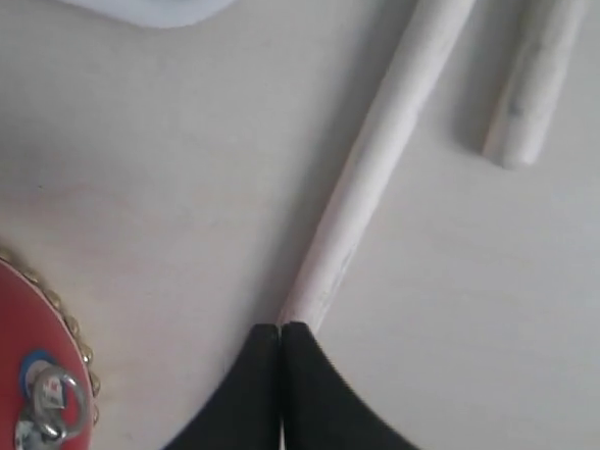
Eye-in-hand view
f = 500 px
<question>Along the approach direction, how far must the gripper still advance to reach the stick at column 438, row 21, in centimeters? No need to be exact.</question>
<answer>It's 6cm.</answer>
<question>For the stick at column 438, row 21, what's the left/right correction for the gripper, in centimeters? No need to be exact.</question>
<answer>Looks like 5cm right.</answer>
